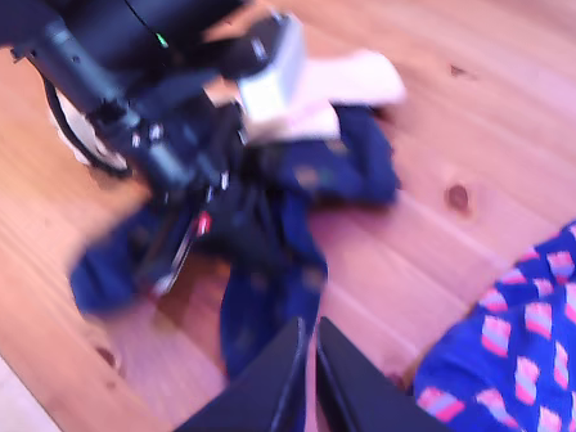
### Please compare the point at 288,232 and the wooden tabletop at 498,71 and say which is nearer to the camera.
The point at 288,232

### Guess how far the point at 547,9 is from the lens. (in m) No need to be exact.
About 0.55 m

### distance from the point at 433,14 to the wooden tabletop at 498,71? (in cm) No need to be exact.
About 9 cm

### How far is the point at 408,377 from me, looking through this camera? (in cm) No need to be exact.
About 35 cm

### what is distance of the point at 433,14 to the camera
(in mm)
About 547 mm

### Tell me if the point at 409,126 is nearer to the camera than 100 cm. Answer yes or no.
Yes

